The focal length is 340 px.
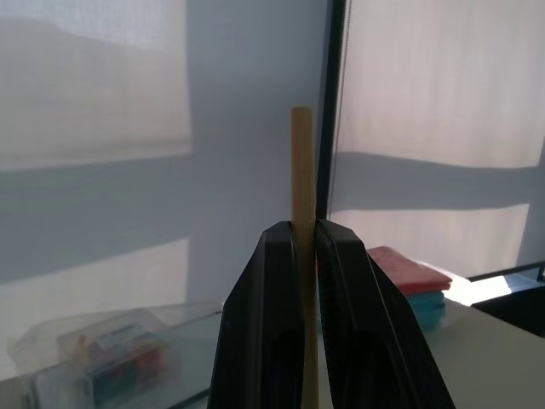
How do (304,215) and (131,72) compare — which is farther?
(131,72)

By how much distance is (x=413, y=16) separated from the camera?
0.892 meters

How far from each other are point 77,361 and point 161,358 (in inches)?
3.86

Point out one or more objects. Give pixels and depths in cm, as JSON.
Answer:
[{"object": "wooden chopsticks", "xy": [302, 162], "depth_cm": 10.2}]

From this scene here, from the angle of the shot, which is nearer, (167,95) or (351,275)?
(351,275)

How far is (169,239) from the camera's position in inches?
28.14

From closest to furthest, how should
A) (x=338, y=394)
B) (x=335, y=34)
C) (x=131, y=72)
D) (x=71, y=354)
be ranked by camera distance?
(x=338, y=394)
(x=71, y=354)
(x=131, y=72)
(x=335, y=34)

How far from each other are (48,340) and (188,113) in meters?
0.459

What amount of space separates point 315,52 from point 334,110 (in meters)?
0.151

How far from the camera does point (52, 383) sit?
0.392 metres

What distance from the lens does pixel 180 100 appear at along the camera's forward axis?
67.4cm

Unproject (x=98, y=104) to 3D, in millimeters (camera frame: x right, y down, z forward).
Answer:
(-308, -186, 599)

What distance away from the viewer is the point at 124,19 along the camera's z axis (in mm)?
594

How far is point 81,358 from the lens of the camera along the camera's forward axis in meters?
0.410

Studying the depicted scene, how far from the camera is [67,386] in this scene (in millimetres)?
384

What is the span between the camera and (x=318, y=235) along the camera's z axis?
9.1cm

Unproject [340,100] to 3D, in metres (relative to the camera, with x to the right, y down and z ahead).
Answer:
(0.174, -0.270, 0.849)

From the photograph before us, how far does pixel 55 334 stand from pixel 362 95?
82.2cm
